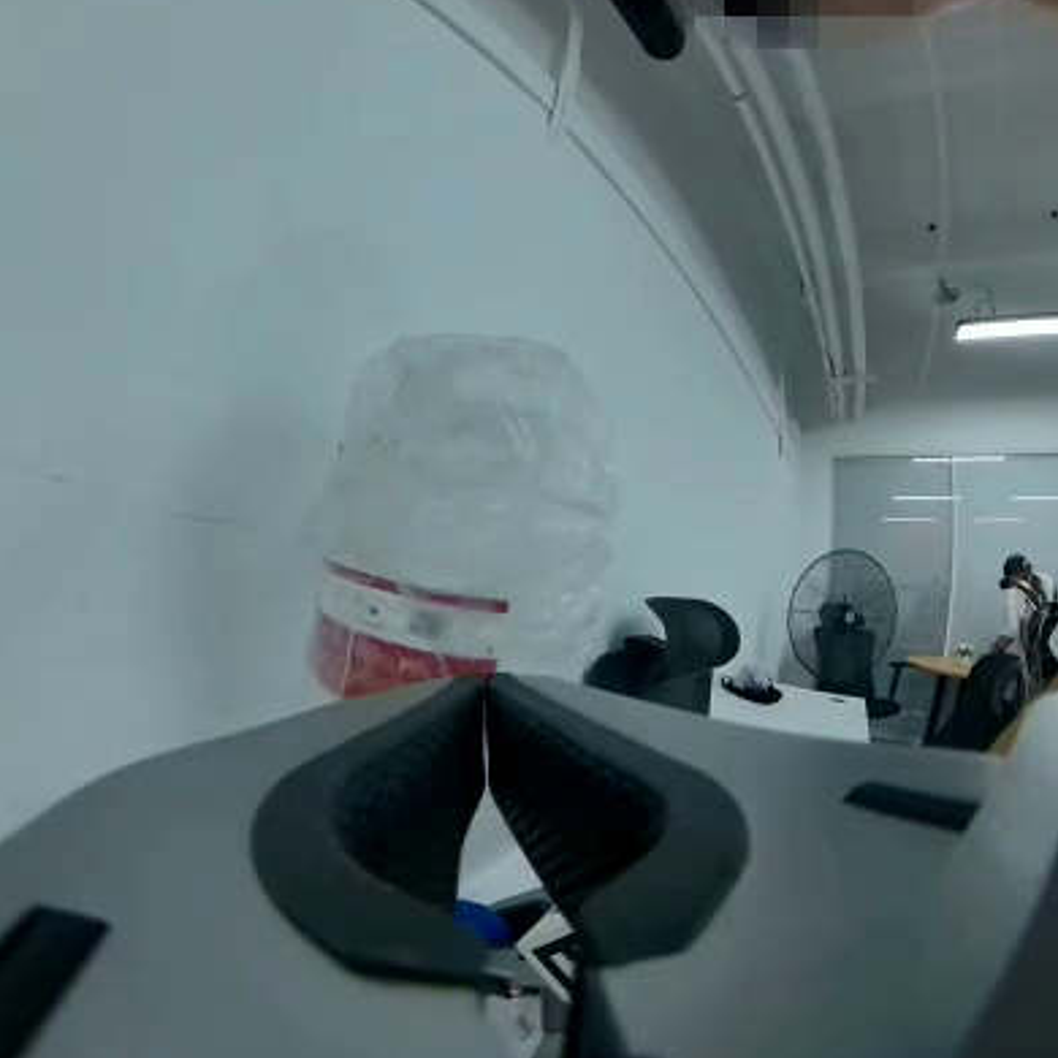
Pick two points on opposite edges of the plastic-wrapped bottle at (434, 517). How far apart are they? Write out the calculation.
True size ≈ 21.3 cm
Opposite edges: (322, 510), (609, 530)
Size in the image = √((609 - 322)² + (530 - 510)²) = 288 px
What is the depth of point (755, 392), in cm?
183.3
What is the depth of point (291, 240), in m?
0.395
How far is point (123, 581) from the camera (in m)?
0.288
